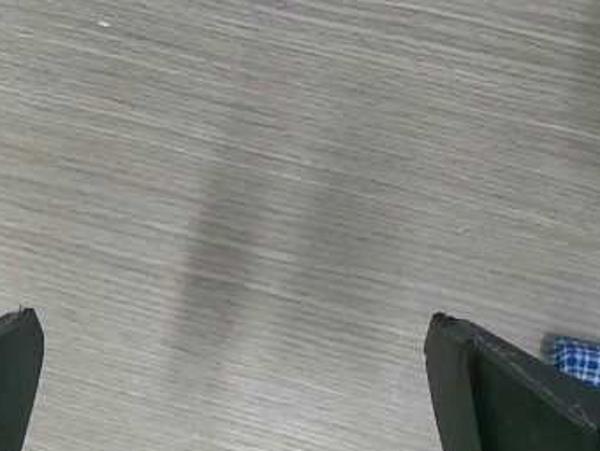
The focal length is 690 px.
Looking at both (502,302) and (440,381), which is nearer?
(440,381)

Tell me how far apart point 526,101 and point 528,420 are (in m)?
0.192

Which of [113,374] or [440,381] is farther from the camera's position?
[113,374]

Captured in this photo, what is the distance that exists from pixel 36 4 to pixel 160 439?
0.183 meters

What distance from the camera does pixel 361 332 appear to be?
0.888 ft

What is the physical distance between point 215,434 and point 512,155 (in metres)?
0.159

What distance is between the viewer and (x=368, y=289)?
0.271 m

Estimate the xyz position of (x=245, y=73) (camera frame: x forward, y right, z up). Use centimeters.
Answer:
(27.3, -2.2, 6.0)

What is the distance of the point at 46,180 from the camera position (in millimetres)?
273

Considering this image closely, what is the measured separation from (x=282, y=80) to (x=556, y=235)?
121mm

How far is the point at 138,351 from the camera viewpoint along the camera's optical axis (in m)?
0.271

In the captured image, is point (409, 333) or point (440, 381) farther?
point (409, 333)

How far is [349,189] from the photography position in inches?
10.70

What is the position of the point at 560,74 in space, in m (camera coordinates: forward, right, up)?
(0.272, 0.099, 0.057)

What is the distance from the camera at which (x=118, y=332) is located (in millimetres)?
271

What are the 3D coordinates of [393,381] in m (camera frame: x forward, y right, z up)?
(0.270, 0.036, -0.061)

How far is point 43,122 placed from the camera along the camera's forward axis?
273 mm

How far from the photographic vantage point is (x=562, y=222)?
0.888 feet

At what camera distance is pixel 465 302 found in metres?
0.270

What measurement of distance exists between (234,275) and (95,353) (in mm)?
65

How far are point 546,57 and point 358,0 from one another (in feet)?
0.246
